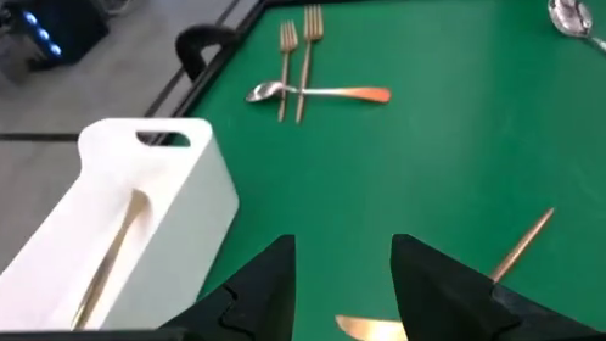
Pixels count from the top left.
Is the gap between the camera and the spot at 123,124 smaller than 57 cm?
yep
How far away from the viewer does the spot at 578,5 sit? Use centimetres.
39.9 cm
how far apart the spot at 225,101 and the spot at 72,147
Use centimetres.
207.6 cm
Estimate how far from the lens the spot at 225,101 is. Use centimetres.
48.0 cm
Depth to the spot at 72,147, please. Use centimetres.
218.7 cm
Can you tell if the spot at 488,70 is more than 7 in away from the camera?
yep
